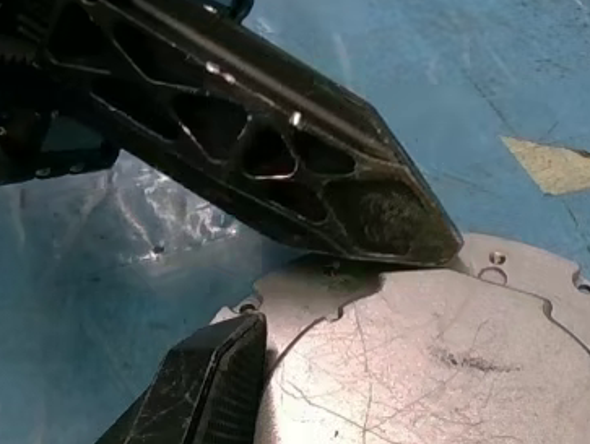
- Compute the depth of pixel (12, 423) in camera coordinates.
- around 14.0 centimeters
- What's the z-distance of pixel (13, 59) from the camera?
- around 10.5 centimeters
- Of the two, pixel (347, 8) and pixel (407, 313), which one is farther back?
- pixel (347, 8)
